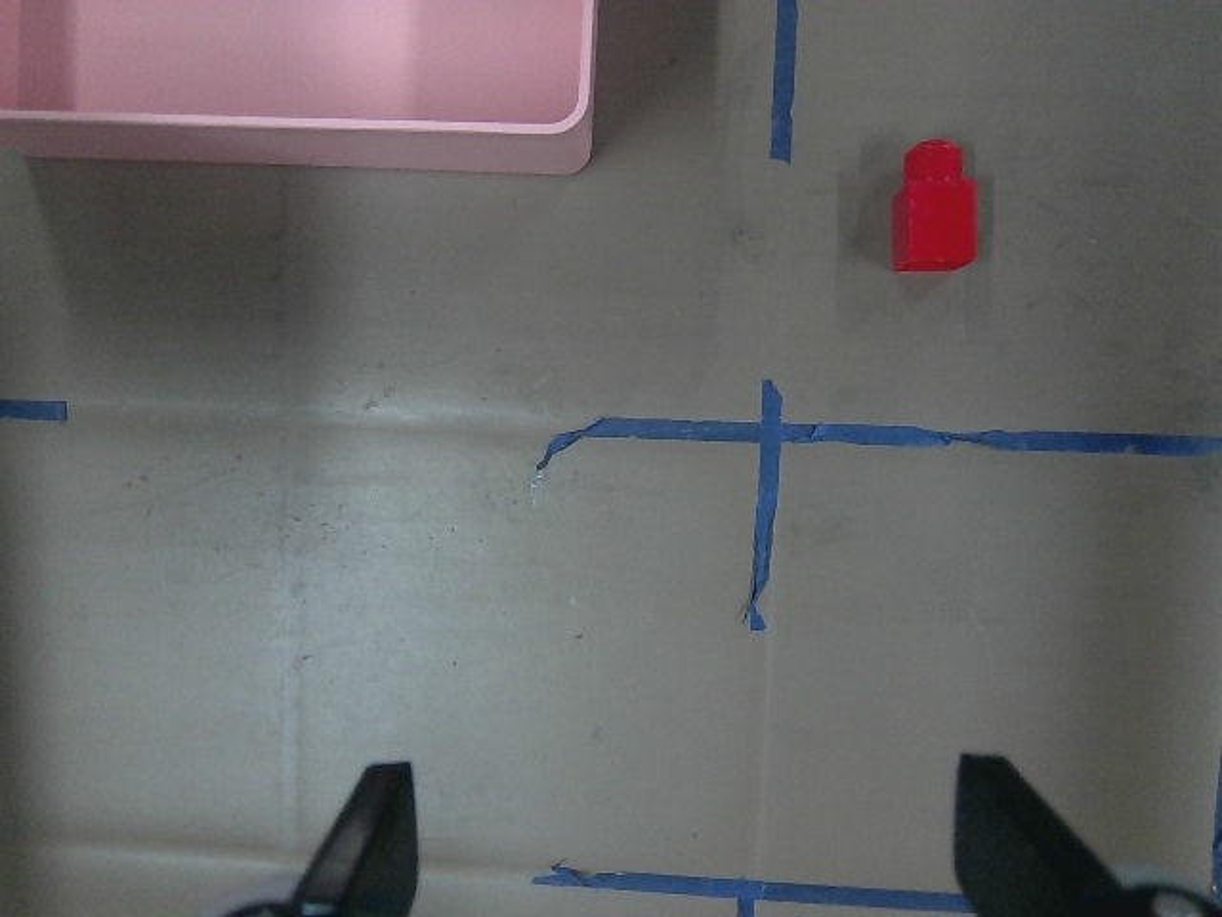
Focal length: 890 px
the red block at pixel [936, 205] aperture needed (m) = 0.04
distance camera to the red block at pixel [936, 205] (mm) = 405
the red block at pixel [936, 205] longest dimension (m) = 0.06
